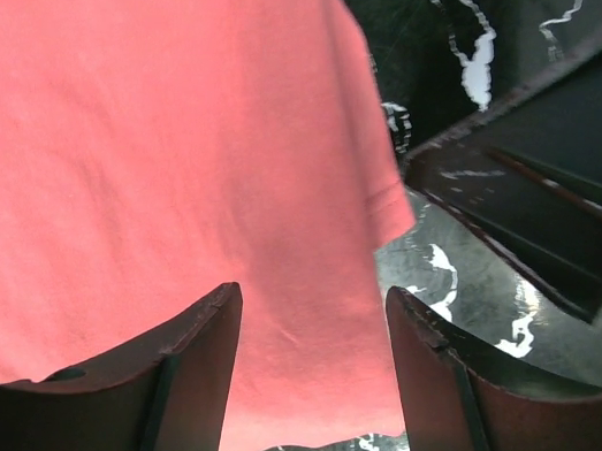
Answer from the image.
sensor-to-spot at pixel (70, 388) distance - 6.3 centimetres
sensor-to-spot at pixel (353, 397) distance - 16.1 centimetres
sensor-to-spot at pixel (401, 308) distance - 13.3 centimetres
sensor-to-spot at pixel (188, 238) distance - 15.9 centimetres
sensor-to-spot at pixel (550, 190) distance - 10.8 centimetres
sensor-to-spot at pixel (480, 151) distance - 12.5 centimetres
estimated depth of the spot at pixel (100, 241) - 16.0 centimetres
